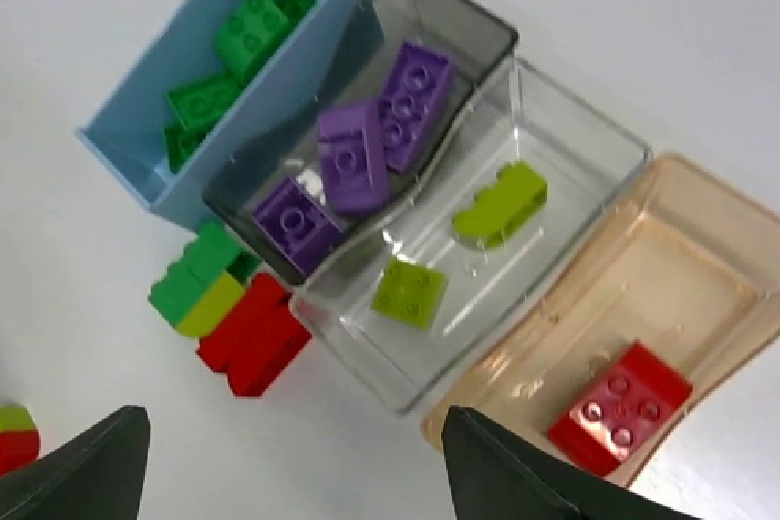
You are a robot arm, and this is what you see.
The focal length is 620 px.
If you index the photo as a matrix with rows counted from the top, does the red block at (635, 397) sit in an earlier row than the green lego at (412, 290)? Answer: no
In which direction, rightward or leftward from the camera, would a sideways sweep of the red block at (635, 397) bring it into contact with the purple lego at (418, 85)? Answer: leftward
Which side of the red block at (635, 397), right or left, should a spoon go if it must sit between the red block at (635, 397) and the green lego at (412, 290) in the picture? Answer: left
